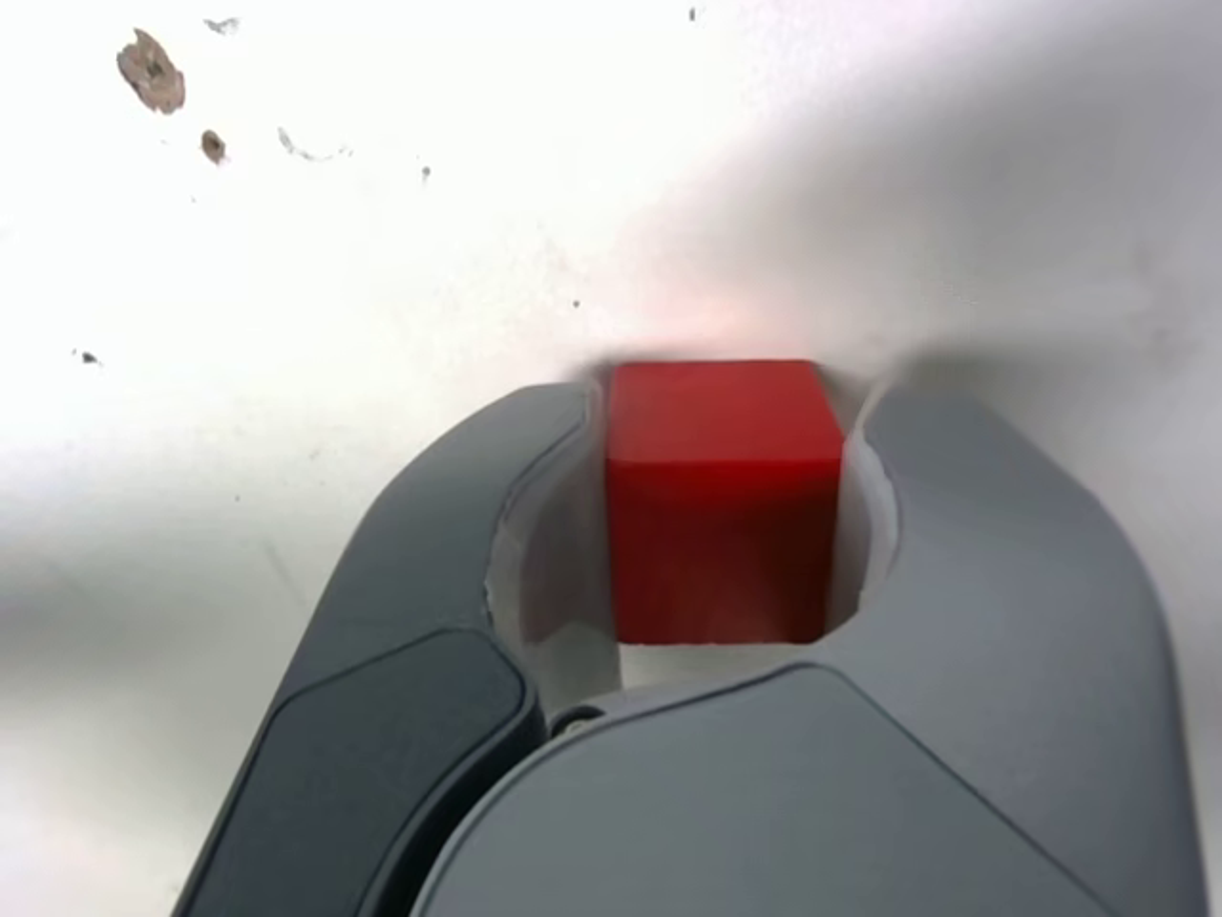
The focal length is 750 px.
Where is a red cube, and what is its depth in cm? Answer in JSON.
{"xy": [722, 449], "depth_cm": 11.8}
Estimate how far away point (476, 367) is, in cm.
15.2
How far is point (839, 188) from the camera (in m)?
0.128
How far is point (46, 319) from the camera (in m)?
0.156
